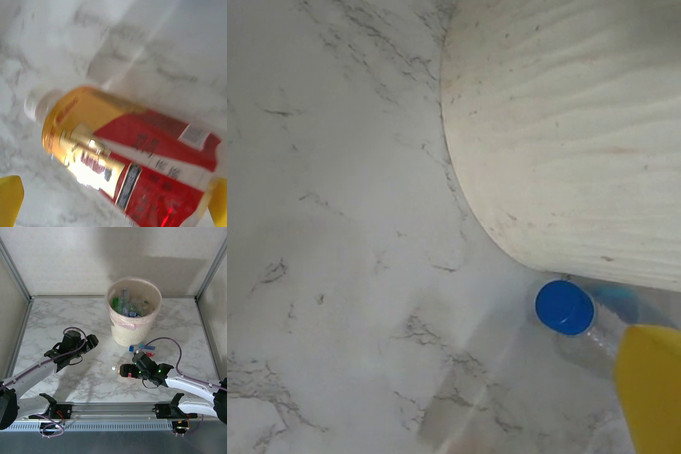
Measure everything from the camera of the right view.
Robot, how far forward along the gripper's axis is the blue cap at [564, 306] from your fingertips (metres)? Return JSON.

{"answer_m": 0.159}

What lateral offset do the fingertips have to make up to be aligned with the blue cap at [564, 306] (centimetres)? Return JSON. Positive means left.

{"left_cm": -10.3}

